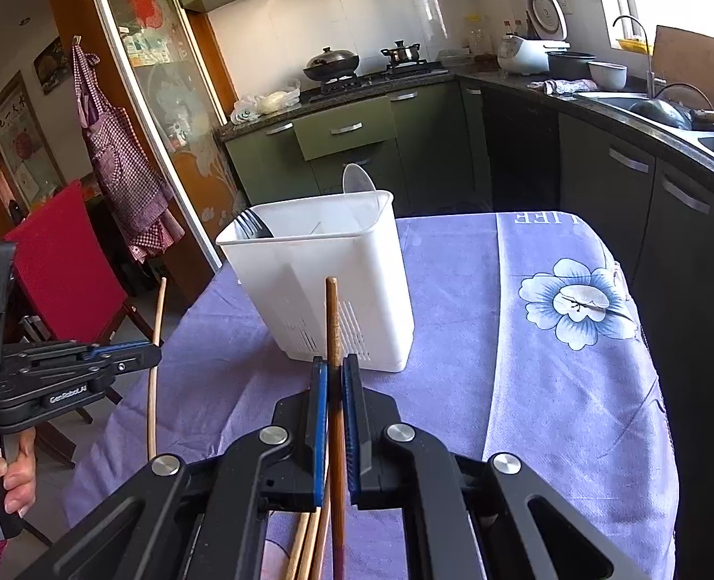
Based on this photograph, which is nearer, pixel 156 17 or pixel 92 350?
pixel 92 350

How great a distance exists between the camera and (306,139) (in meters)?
1.51

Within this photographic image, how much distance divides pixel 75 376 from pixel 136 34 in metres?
1.53

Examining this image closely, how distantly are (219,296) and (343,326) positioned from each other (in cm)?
28.7

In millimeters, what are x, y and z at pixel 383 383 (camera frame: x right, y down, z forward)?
(25, 86, 308)

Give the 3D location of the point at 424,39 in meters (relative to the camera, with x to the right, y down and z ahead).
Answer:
(0.469, -1.589, 1.726)

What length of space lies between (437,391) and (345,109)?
58.55 inches

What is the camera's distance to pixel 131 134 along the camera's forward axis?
99.5cm

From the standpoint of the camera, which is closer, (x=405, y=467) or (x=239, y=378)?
(x=405, y=467)

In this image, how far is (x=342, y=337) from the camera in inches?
11.63

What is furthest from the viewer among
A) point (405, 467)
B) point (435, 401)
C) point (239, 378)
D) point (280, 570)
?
point (239, 378)

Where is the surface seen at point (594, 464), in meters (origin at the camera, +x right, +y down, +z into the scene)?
(0.184, 0.131, 0.189)

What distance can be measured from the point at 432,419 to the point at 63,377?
0.27 metres

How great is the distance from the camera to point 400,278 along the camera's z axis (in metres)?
0.27

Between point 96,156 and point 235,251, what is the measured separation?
118.8 cm

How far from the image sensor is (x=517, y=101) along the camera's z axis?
950 mm

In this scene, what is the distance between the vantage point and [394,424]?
3.22 inches

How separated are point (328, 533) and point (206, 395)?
20.9 centimetres

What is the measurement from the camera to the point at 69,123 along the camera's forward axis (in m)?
1.76

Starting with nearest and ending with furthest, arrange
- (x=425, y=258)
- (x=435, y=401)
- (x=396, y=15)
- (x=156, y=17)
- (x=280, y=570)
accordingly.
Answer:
(x=280, y=570), (x=435, y=401), (x=425, y=258), (x=156, y=17), (x=396, y=15)

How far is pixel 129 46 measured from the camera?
2.820ft

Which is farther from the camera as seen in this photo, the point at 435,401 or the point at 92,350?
the point at 435,401

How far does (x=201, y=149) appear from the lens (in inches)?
54.82
